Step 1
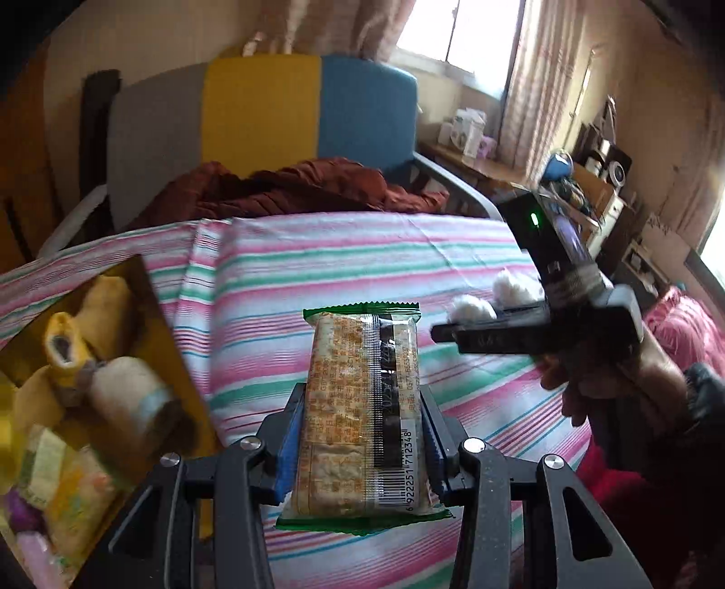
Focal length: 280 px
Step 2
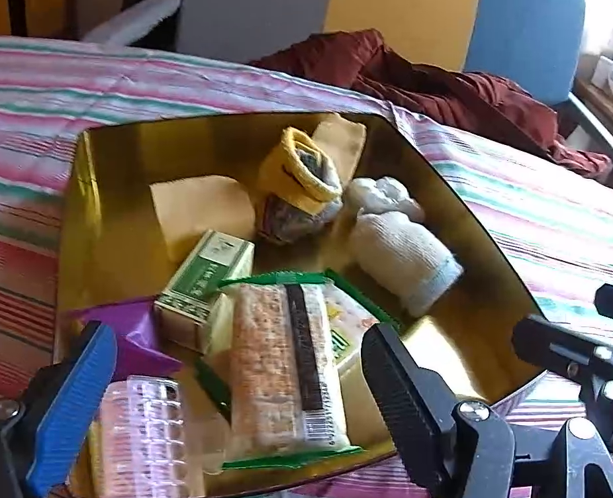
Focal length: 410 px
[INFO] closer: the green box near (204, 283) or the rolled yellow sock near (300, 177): the green box
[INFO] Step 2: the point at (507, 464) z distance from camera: 0.064 meters
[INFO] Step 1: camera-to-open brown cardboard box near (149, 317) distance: 0.232 meters
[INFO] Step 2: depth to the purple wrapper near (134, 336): 0.188 meters
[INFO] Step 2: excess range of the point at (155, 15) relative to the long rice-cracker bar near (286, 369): 0.571 meters
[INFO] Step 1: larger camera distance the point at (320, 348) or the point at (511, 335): the point at (511, 335)
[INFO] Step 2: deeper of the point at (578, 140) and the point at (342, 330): the point at (578, 140)
